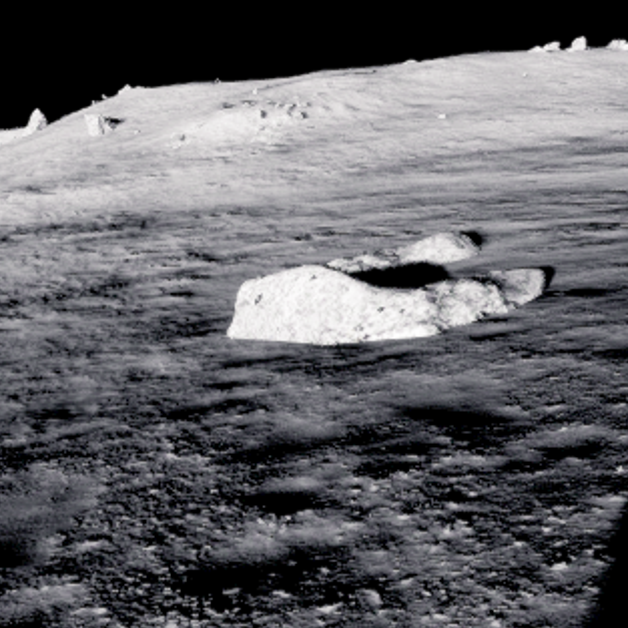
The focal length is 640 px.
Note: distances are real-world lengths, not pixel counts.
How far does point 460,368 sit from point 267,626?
478 centimetres

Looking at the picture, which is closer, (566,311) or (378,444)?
(378,444)

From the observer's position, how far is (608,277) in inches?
445

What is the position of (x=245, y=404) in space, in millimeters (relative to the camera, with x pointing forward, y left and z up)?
(7833, 806, -1117)

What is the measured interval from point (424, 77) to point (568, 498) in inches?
2784

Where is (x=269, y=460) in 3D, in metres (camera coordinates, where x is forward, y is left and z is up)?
(5.87, 0.40, -1.36)

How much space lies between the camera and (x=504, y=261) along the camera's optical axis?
1509cm

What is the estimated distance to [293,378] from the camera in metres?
8.61

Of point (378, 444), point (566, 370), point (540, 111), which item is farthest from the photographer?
point (540, 111)

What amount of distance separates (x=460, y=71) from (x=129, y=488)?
232 ft

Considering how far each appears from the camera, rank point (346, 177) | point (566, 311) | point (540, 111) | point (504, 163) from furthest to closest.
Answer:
point (540, 111) → point (346, 177) → point (504, 163) → point (566, 311)

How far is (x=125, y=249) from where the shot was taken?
26.4 metres

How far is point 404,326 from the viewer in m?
9.79

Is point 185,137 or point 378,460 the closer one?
point 378,460

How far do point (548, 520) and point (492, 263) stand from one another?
1189 centimetres

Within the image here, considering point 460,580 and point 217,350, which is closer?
point 460,580

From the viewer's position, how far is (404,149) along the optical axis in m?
47.2

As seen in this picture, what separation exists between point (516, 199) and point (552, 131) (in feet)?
76.1

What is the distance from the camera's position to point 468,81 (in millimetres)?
65890

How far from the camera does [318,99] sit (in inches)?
2436

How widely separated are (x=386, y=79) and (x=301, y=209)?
41.9 meters

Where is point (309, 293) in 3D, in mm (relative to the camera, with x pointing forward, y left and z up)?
(10858, 29, 276)

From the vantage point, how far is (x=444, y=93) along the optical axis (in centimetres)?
6260
